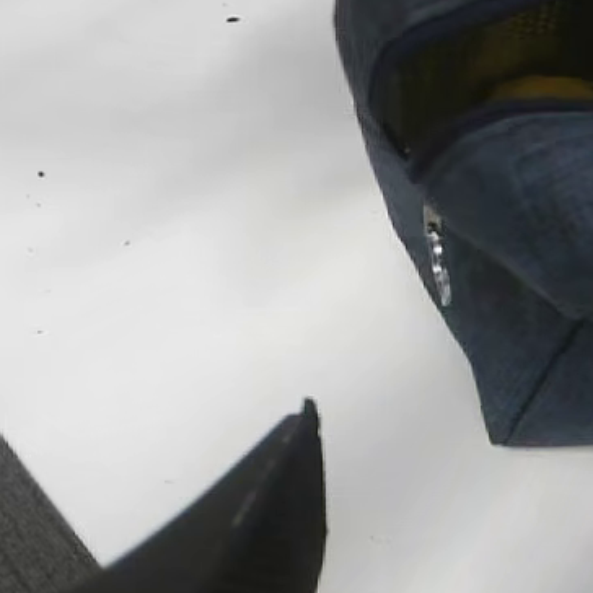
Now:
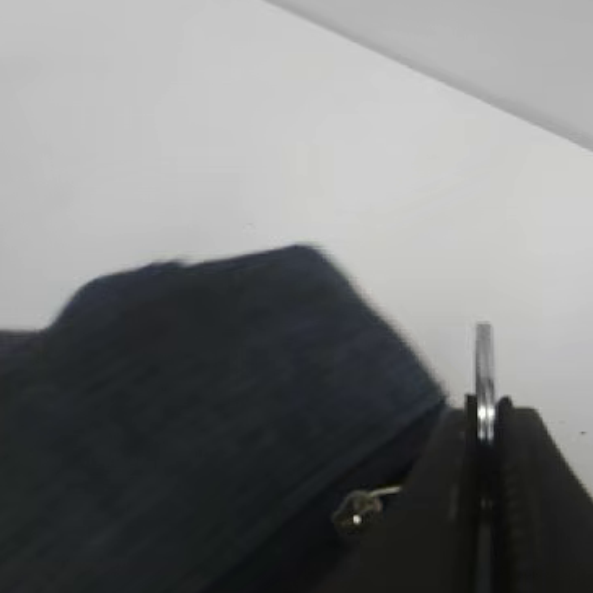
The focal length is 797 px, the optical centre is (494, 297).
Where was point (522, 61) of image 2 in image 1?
out of view
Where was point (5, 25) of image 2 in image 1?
out of view
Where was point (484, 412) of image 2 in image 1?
moved
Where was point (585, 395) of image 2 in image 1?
out of view
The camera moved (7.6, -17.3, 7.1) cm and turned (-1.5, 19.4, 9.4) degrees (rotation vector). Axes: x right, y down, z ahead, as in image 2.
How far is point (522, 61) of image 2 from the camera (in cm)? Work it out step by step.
In image 1: out of view, so can't triangulate
Estimated depth ≈ 46.5 cm
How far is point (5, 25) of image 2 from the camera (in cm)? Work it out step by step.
In image 1: out of view, so can't triangulate
Estimated depth ≈ 45.2 cm
